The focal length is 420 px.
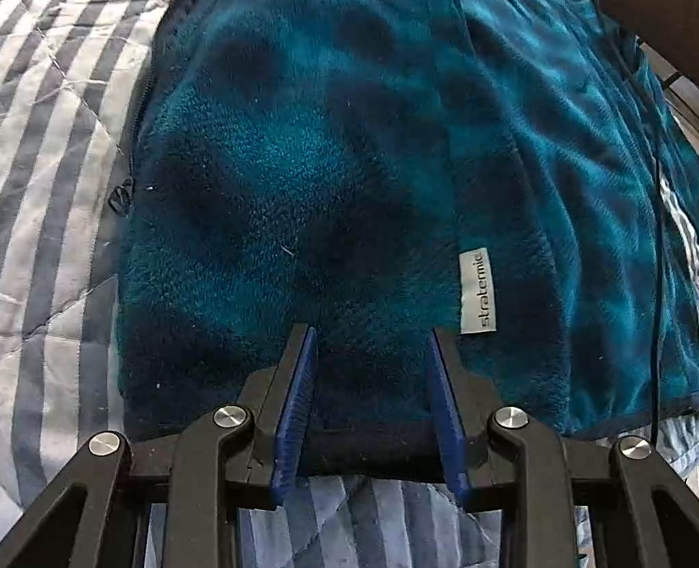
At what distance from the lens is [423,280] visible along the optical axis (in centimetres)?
14.8

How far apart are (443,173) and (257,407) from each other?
121 mm

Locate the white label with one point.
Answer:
(478, 291)

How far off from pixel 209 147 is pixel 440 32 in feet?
0.494

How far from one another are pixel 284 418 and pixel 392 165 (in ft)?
0.344

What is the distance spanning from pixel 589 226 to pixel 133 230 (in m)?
0.231

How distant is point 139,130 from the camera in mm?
137

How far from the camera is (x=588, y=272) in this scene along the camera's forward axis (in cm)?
20.4

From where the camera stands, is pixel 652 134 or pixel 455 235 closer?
pixel 455 235

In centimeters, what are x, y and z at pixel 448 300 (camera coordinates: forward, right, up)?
(14.9, 3.6, -0.6)

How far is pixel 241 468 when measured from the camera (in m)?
0.072

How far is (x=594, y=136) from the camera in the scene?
0.262m

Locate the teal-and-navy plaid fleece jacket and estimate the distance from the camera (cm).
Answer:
[366,128], 15.2 cm

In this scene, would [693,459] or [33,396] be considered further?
[693,459]

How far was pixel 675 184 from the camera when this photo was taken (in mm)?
346

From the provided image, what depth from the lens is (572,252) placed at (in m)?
0.198

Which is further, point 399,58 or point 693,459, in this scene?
point 693,459

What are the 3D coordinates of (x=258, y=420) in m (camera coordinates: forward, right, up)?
(0.082, -0.019, -0.028)

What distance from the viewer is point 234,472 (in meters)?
0.071
